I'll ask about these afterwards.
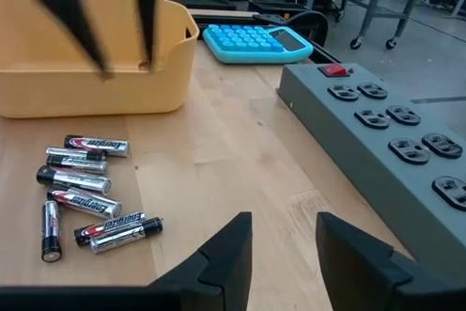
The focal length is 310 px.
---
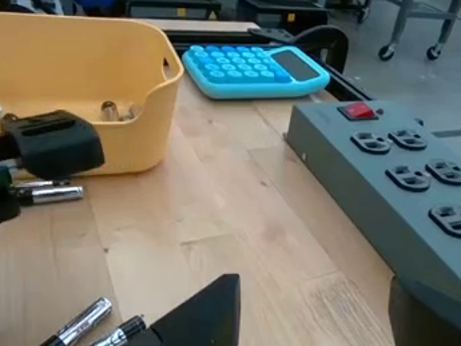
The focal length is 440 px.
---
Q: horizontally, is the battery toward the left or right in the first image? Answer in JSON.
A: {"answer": "left"}
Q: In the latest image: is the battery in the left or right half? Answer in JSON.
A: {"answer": "left"}
